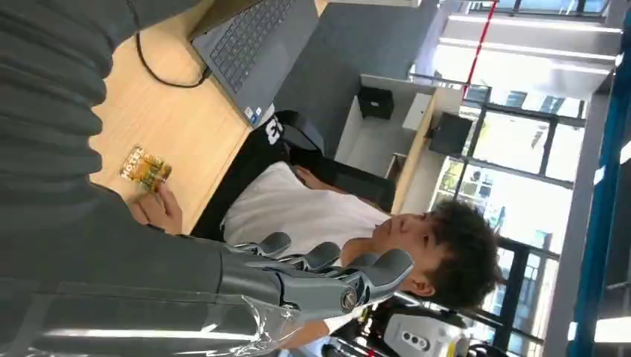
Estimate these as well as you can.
the spot at 442,326 z-depth: 140.7 centimeters
the spot at 485,262 z-depth: 58.9 centimeters
estimated 3D distance, the spot at 442,326 to the spot at 485,262: 98.5 centimeters
